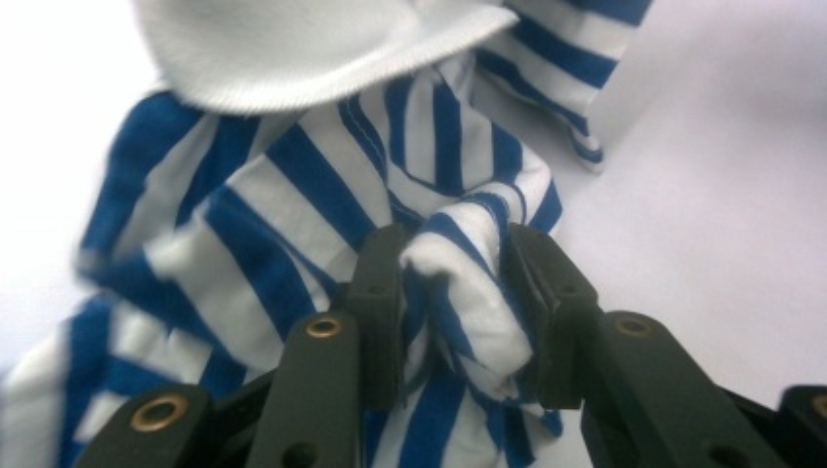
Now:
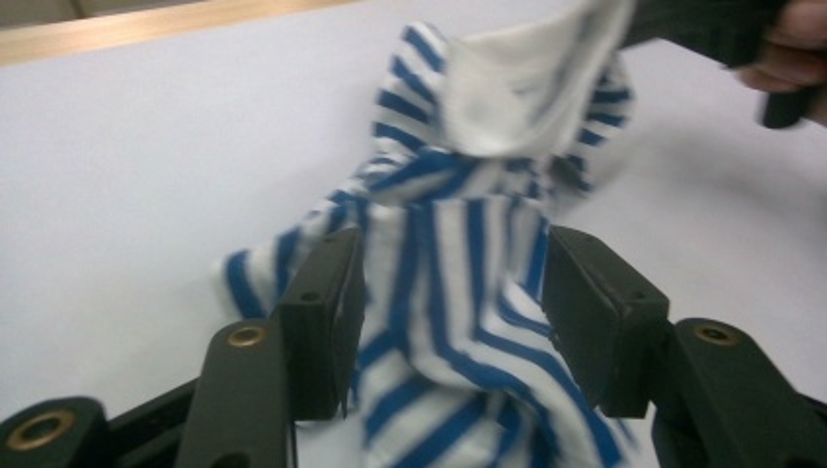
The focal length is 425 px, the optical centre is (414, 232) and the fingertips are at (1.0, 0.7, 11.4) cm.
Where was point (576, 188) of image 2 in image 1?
[578, 157]
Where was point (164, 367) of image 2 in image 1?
out of view
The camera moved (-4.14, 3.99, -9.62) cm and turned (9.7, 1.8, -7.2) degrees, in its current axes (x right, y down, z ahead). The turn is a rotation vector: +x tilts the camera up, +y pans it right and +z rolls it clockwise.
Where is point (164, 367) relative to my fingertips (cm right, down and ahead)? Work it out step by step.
Same point in image 1: out of view, so can't triangulate
Estimated depth ≈ 16.3 cm
Right of the camera = (x - centre x) × depth / focal length = (164 - 414) × 16.3 / 425 = -9.6 cm
Down from the camera = (y - centre y) × depth / focal length = (367 - 232) × 16.3 / 425 = 5.2 cm
From the fingertips = (right, down, depth) - fingertips = (-9.6, 5.2, 16.3) - (1.0, 0.7, 11.4) = (-10.6, 4.5, 4.9) cm
Between the fingers? no
